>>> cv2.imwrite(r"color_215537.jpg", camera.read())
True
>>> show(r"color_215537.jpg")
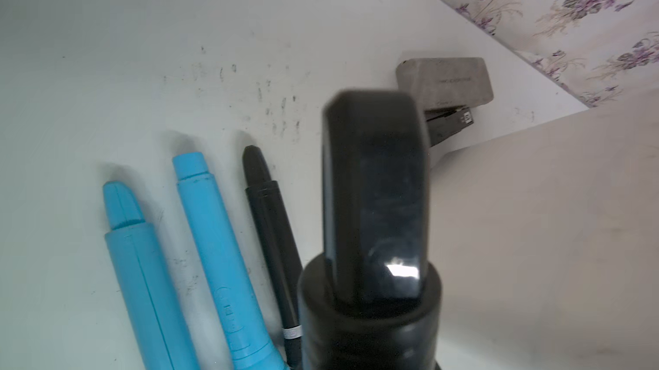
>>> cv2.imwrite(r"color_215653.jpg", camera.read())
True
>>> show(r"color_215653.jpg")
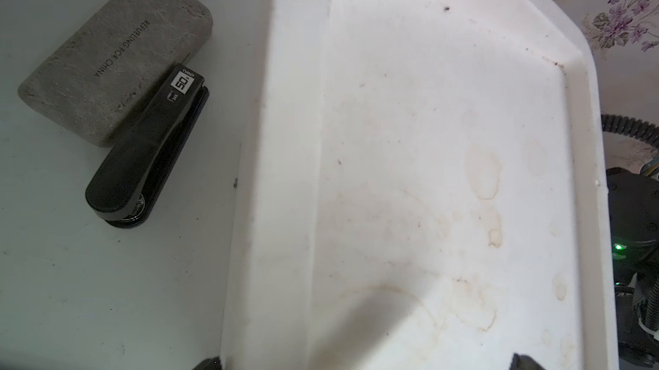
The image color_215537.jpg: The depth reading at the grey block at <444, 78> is 40.6 centimeters.
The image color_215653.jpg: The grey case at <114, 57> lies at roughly 25.8 centimeters from the camera.
